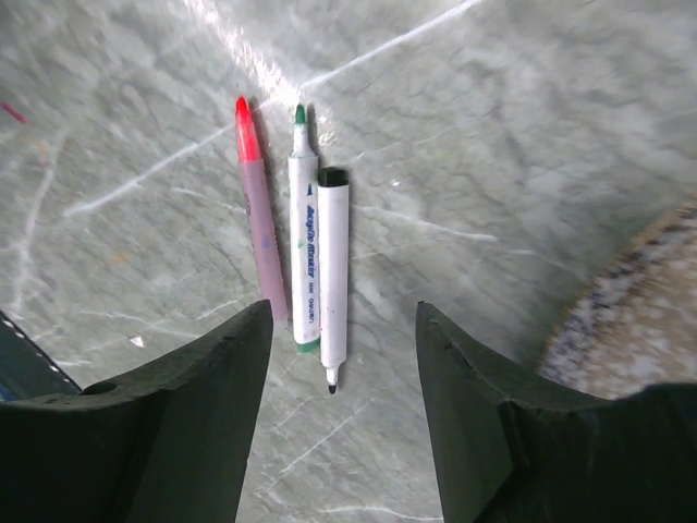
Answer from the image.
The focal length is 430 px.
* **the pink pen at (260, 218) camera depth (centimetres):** 19
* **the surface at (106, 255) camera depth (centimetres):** 24
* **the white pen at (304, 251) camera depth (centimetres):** 19
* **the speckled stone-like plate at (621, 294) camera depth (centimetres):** 15
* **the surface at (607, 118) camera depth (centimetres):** 15
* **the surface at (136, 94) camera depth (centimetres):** 20
